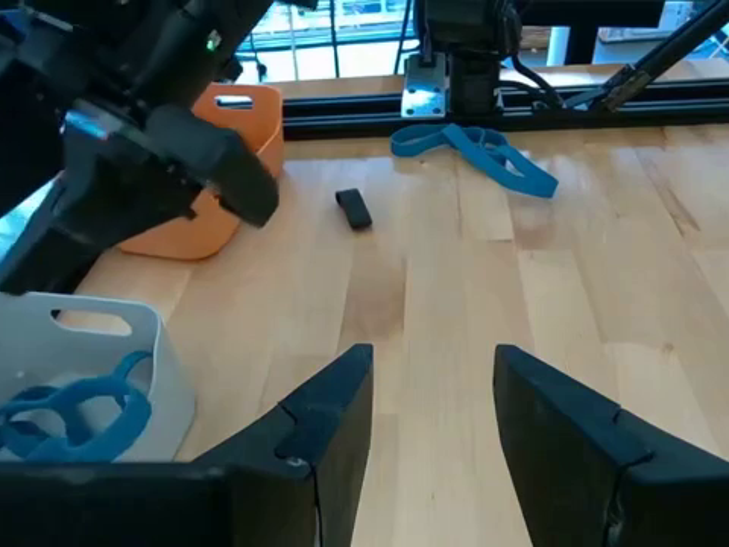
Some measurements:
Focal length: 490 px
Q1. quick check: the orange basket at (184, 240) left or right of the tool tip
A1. left

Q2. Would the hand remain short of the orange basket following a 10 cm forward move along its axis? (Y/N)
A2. Y

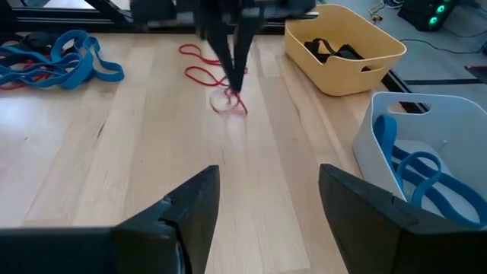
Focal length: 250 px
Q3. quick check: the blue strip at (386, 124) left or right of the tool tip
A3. right

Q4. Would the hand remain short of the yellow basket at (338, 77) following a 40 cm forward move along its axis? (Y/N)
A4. N

